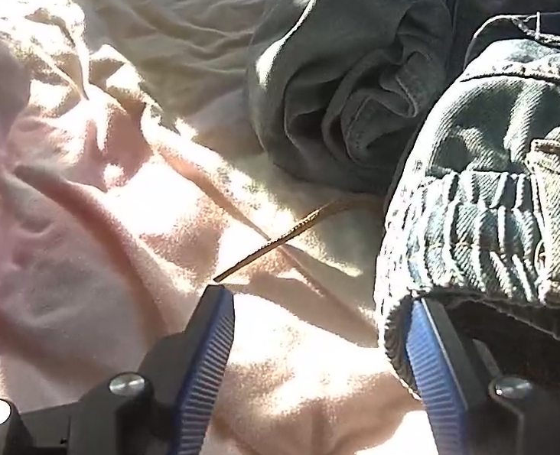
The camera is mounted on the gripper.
Input: How far into the scene is the bed seen at x=10, y=206, counting from the camera? A rough figure will do. Write numbers in words.
Output: two hundred forty-four millimetres
Input: From this vantage point, how far off is the drawstring seen at x=279, y=240? A rough figure will do. Write numbers in words.
Output: two hundred forty-eight millimetres
Input: Depth to the point at x=206, y=82, please. A rough figure will do. Write numbers in words.
Output: three hundred thirty-five millimetres
